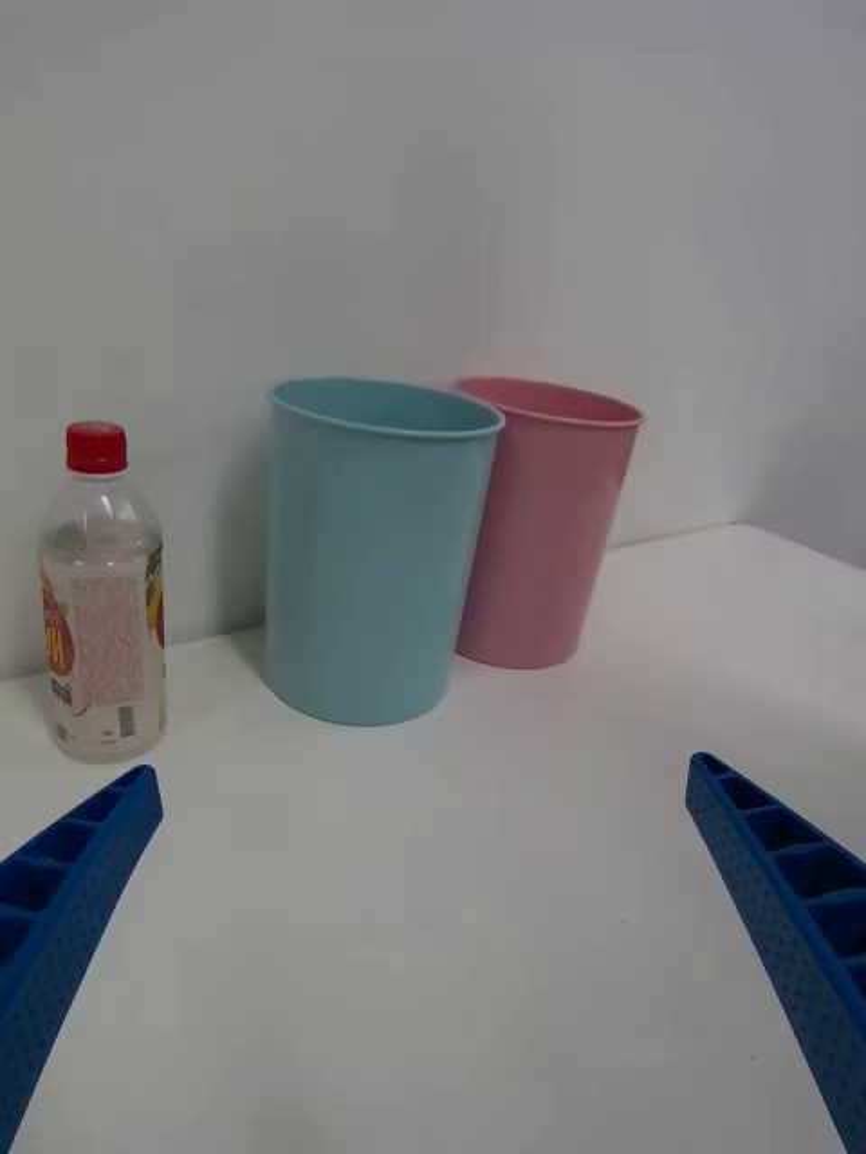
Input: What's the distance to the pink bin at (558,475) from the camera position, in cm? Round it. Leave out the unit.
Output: 53
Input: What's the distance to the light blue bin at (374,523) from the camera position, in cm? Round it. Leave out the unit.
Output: 44
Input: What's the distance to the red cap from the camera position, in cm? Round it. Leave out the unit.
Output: 38
